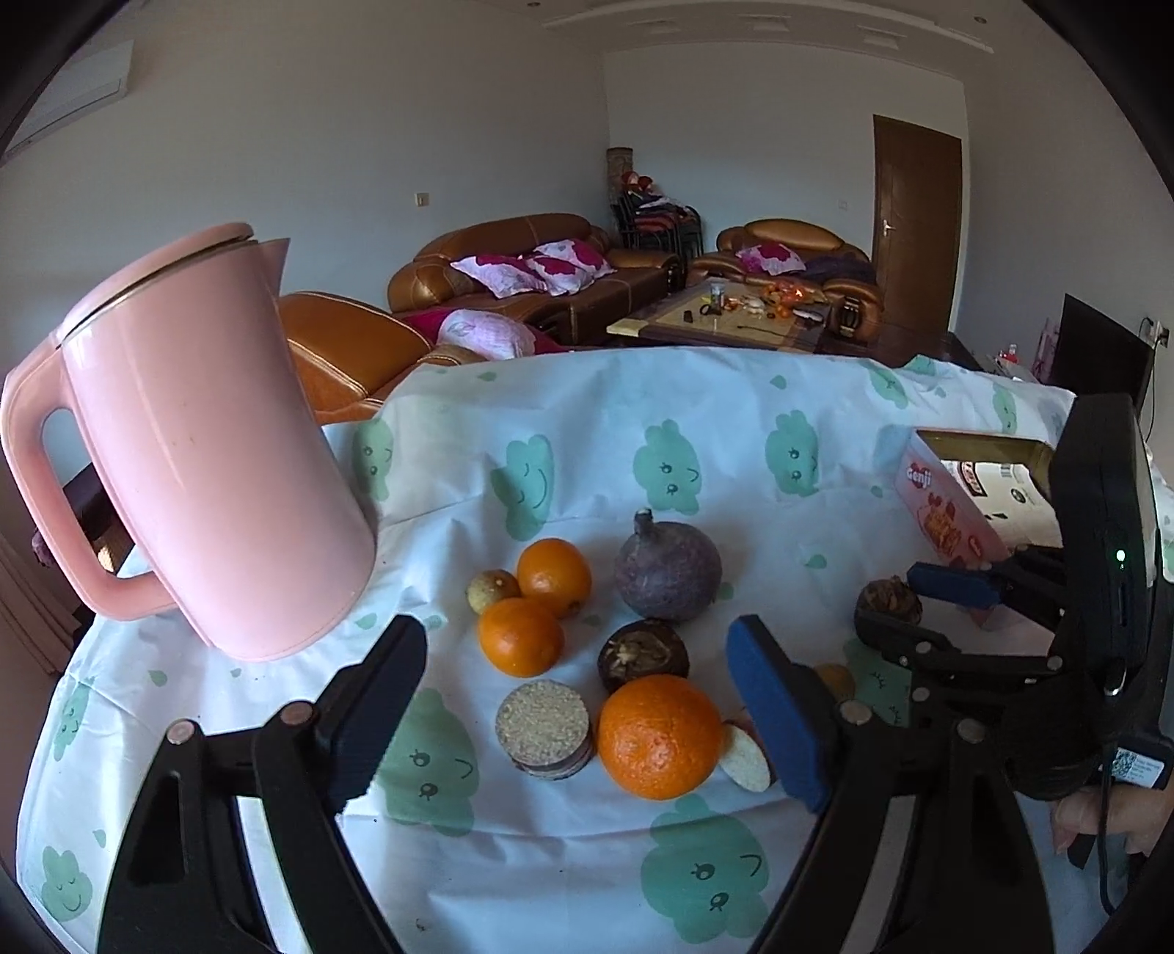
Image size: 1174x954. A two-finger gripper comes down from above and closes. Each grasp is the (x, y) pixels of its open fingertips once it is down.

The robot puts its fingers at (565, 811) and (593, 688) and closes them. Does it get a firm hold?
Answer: Yes

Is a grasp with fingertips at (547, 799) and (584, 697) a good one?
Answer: Yes

